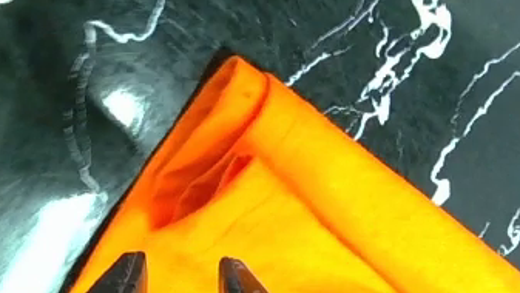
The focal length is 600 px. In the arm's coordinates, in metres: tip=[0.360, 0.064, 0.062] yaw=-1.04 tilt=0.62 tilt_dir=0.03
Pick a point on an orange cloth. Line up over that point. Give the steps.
Orange cloth: at (255, 181)
Where the gripper would land: (135, 206)
Error right in the picture ≈ 0.038 m
Error up in the picture ≈ 0.008 m
Picture right, in the arm's axes = (cos(yaw), sin(yaw)) = (cos(-1.04), sin(-1.04)) = (0.506, -0.862)
Picture up, in the arm's axes = (-sin(yaw), cos(yaw)) = (0.862, 0.506)
Move = error right · picture right + error up · picture up = 0.038 · (0.506, -0.862) + 0.008 · (0.862, 0.506) = (0.026, -0.029) m
Goal = tip + move = (0.360, 0.064) + (0.026, -0.029) = (0.386, 0.035) m
Distance to move = √(0.026² + (-0.029)²) = 0.039 m
Lined up already (within 0.02 m)? 0.039 ≥ 0.02, so no
